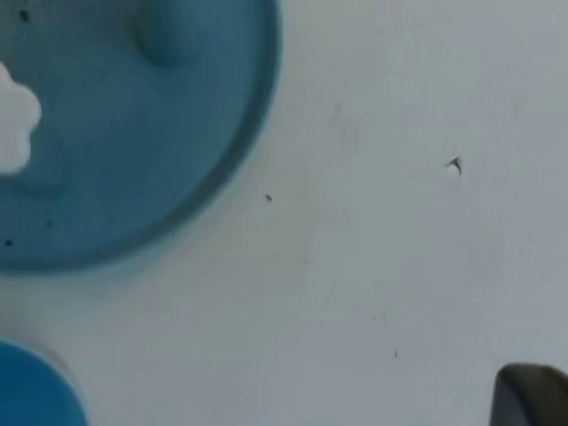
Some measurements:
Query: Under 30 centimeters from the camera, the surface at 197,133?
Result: no
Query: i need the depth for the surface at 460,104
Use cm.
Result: 41.4
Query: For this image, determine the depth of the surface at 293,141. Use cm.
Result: 40.3
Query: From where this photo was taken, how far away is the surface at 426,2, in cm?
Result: 41.7
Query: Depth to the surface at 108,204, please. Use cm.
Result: 38.7
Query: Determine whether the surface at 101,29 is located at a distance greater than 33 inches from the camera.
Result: no
